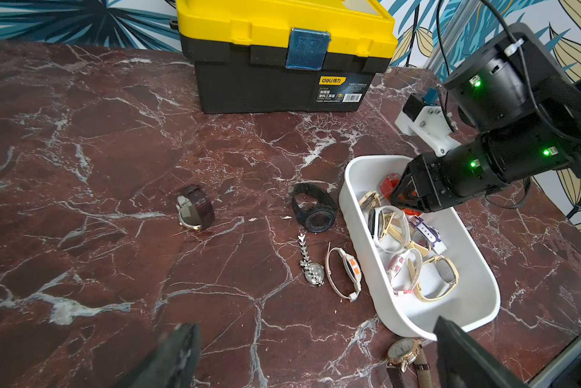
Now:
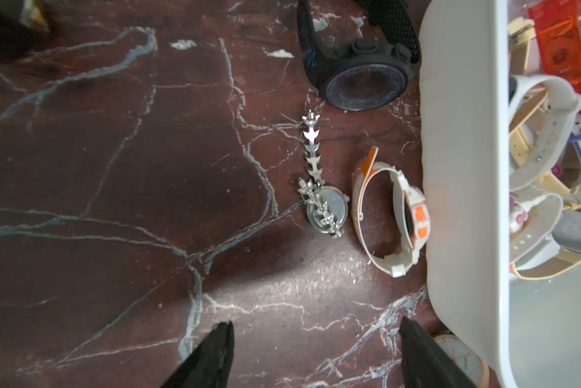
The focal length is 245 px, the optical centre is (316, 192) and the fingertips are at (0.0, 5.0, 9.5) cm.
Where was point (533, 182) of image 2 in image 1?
[409, 248]
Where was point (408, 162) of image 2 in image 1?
[349, 251]
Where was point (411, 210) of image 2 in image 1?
[349, 262]
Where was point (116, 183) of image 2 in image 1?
[227, 270]
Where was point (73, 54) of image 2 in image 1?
[217, 227]
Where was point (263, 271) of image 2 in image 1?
[288, 306]
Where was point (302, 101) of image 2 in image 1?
[297, 232]
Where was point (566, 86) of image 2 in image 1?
[397, 209]
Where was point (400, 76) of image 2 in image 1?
[330, 214]
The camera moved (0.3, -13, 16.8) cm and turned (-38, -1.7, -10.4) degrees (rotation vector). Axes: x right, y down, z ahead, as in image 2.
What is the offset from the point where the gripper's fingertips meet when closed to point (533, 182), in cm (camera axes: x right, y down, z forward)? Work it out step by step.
Match in image 1: (409, 248)
Lens distortion: small
With the camera's turn undone = (409, 248) rotated by (38, 1.7, 10.4) degrees = (426, 97)
Disparity in x = 426 - 533 = -107 px
Pixels from centre = 426 - 316 = 110 px
Depth = (focal length · move right - pixels from centre · move ahead) / disparity = (245 · 0.3 - 110 · 16.8) / (-107) = (73.5 - 1848) / (-107) = -1774.5 / (-107) = 16.6 cm
Right of the camera = (x - centre x) · depth / focal length = (533 - 316) · 16.6 / 245 = 14.7 cm
Down from the camera = (y - centre y) · depth / focal length = (182 - 192) · 16.6 / 245 = -0.7 cm
Offset = (right, down, depth) - fingertips = (14.7, -0.7, 16.6) - (0.0, 5.0, 9.5) = (14.7, -5.7, 7.1) cm
If I closed now, would that point be between the fingertips? no
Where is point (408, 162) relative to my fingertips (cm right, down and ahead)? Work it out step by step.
Match in image 1: (349, 251)
Lens distortion: small, but non-square pixels can throw off triangulation
Depth ≈ 16.7 cm
Right of the camera = (x - centre x) · depth / focal length = (408 - 316) · 16.7 / 245 = 6.3 cm
Down from the camera = (y - centre y) · depth / focal length = (162 - 192) · 16.7 / 245 = -2.0 cm
Offset = (right, down, depth) - fingertips = (6.3, -2.0, 16.7) - (0.0, 5.0, 9.5) = (6.3, -7.0, 7.2) cm
If I closed now, would that point be between the fingertips? no
